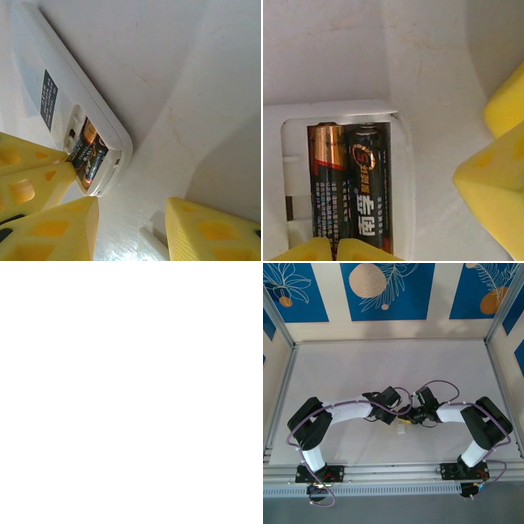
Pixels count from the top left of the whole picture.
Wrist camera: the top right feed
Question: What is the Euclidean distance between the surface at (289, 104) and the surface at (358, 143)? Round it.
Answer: approx 3 cm

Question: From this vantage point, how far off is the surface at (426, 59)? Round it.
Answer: Somewhere near 11 cm.

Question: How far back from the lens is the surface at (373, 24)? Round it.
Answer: Its depth is about 11 cm.

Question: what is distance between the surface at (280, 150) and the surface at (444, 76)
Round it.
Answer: Somewhere around 5 cm.

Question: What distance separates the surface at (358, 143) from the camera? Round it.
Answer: Maybe 9 cm.

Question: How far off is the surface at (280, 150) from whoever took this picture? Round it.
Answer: Somewhere near 9 cm.

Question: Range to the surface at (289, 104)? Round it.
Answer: The depth is 10 cm.

